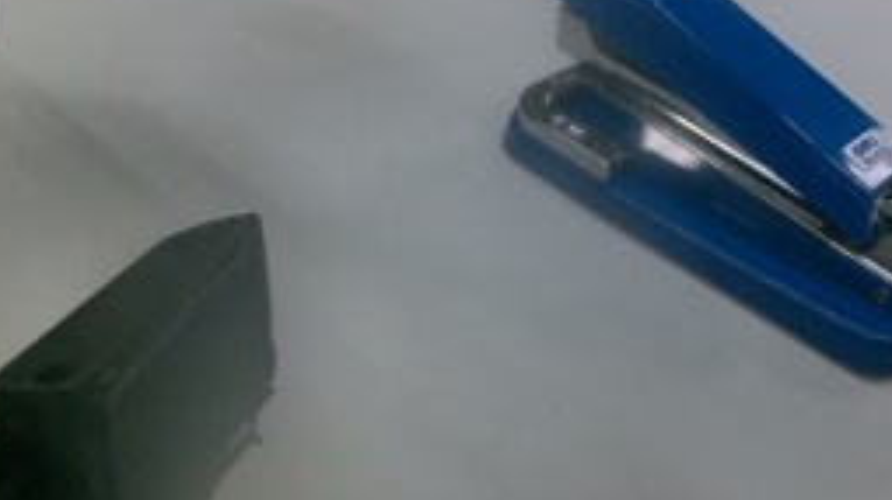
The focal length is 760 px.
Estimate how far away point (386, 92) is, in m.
0.270
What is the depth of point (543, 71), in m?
0.279
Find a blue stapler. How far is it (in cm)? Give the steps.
Position in the image: (694, 134)
Endpoints: (672, 254), (797, 56)
Size in the image = √((797 − 672)² + (254 − 56)²) = 234 px
Real size ≈ 5.9 cm
Depth = focal length × real size ÷ size in the image = 760 × 5.9 ÷ 234 = 19.2 cm
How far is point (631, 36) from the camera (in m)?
0.202
